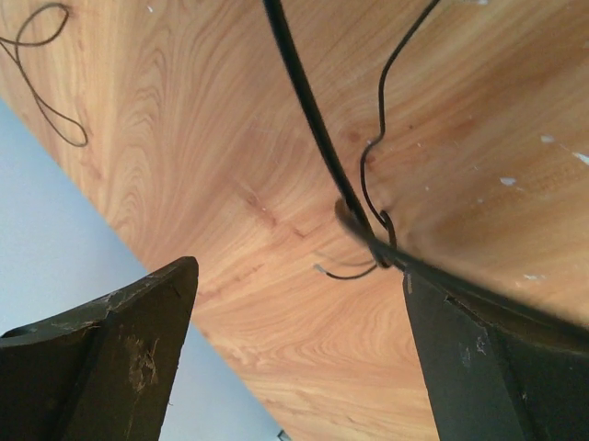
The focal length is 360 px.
The distance from the camera to the spot at pixel (413,269) is 137mm.
Along the camera's viewing axis, the spot at pixel (261,109) is 171mm out.
From the lens, the spot at pixel (143,251) is about 439mm away.
